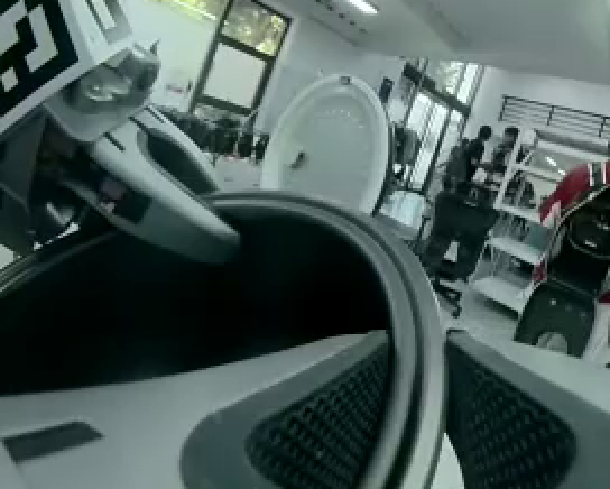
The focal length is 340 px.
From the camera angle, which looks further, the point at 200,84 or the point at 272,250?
the point at 200,84

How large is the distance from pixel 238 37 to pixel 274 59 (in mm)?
638

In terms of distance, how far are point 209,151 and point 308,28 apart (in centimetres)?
270.7

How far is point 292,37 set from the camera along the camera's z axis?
452.7 cm

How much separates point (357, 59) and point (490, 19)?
9.059 ft

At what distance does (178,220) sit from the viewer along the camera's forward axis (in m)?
0.183

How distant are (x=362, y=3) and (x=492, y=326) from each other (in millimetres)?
3470

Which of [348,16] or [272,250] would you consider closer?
[272,250]

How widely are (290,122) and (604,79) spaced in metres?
4.044

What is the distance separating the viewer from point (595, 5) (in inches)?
63.61

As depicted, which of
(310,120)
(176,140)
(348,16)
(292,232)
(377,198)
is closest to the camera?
(292,232)

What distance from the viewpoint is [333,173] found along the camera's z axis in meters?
0.473

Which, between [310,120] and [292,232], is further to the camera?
[310,120]

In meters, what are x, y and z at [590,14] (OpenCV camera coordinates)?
(2.352, -1.927, 1.753)

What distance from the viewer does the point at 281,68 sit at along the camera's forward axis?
4.696 metres

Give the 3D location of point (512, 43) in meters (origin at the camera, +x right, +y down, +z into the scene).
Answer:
(2.349, -2.345, 3.003)

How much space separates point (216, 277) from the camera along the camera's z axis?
193 millimetres

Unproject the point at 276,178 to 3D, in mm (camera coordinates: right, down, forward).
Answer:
(-49, -108, 576)

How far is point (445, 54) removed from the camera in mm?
3948

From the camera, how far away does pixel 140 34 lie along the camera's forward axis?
12.637 ft

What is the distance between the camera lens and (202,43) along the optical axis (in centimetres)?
425.9

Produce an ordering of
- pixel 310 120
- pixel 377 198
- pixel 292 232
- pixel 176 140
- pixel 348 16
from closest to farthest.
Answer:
1. pixel 292 232
2. pixel 176 140
3. pixel 377 198
4. pixel 310 120
5. pixel 348 16

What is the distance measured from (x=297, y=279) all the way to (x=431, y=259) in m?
2.763
